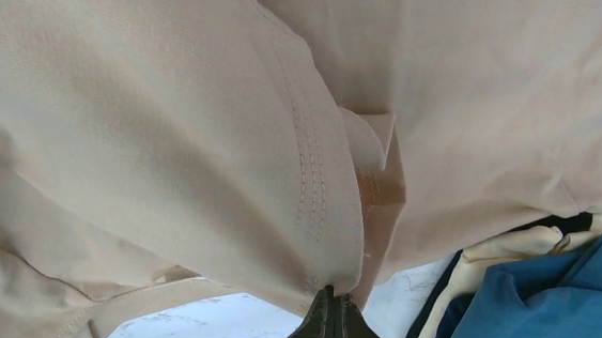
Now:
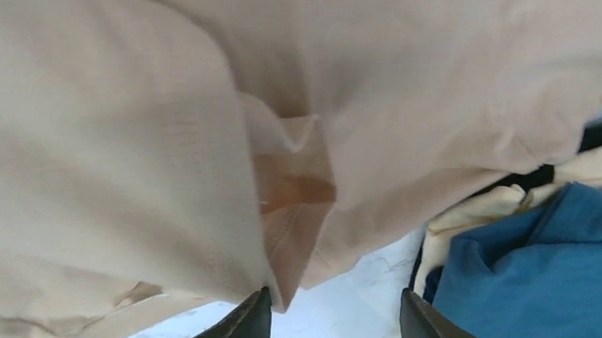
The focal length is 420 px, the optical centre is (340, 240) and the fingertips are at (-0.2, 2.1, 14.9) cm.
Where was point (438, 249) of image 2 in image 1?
[470, 277]
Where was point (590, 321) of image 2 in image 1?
out of view
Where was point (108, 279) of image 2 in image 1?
[153, 256]
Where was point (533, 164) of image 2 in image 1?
[574, 209]
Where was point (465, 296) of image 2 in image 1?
[493, 327]
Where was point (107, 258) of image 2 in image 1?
[183, 242]
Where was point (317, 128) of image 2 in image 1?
[393, 140]
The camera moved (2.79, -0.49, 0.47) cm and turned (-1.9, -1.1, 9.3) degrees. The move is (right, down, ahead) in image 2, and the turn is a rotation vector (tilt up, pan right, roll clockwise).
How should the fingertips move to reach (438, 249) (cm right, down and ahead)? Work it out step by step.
In image 1: (470, 277)
Lens distortion: small
Corrected for the turn = (470, 277) rotated by (1.9, 1.1, -9.3) degrees = (482, 241)
Parallax in x = 482 - 438 = 44 px
Pixels from centre = 482 - 340 = 142 px
Depth = (focal length · move right - pixels from centre · move ahead) / parallax = (420 · 2.79 - 142 · 0.47) / 44 = (1171.8 - 66.74) / 44 = 1105.06 / 44 = 25.1 cm
Right of the camera = (x - centre x) · depth / focal length = (438 - 340) · 25.1 / 420 = 5.9 cm
Down from the camera = (y - centre y) · depth / focal length = (249 - 240) · 25.1 / 420 = 0.5 cm
From the fingertips = (right, down, depth) - fingertips = (5.9, 0.5, 25.1) - (-0.2, 2.1, 14.9) = (6.1, -1.6, 10.2) cm
Between the fingers? no
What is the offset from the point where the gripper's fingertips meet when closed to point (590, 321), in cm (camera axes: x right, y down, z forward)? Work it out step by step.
In image 1: out of view, so can't triangulate
Depth ≈ 29.2 cm
Right of the camera ≈ 17.7 cm
Down from the camera ≈ 5.7 cm
From the fingertips = (right, down, depth) - fingertips = (17.7, 5.7, 29.2) - (-0.2, 2.1, 14.9) = (17.9, 3.6, 14.3) cm
Between the fingers? no
